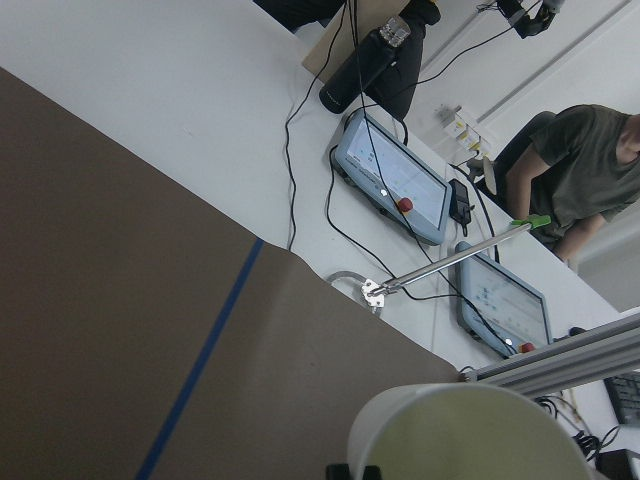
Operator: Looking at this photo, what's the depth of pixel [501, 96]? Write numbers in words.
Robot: Two hundred thirty-two centimetres
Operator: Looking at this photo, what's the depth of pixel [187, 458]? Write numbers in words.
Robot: Forty centimetres
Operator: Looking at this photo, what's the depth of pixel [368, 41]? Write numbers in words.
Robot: Ninety-one centimetres
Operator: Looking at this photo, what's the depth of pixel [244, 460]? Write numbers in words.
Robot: Forty-three centimetres
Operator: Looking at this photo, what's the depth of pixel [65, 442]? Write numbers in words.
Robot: Thirty-five centimetres
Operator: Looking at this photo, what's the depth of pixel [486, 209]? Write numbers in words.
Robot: One hundred nineteen centimetres
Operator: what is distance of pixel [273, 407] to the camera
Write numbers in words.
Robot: Forty-seven centimetres
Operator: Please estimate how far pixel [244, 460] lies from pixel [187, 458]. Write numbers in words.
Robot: Six centimetres
